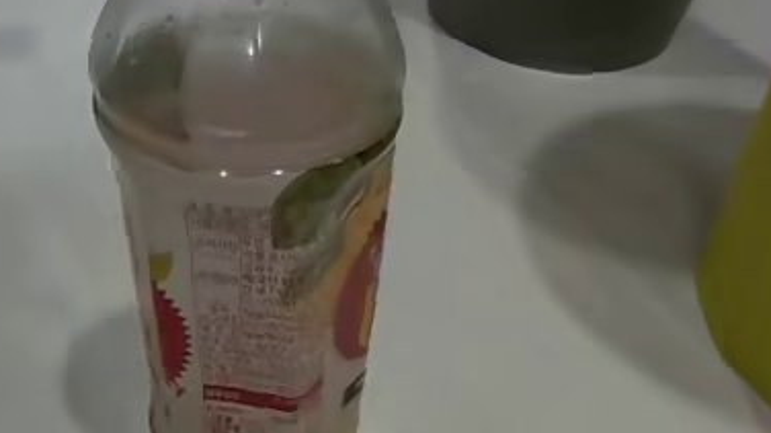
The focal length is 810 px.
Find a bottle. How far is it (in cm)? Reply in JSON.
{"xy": [247, 89], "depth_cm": 14.7}
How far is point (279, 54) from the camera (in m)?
0.146
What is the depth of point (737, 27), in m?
0.502
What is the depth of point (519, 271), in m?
0.343
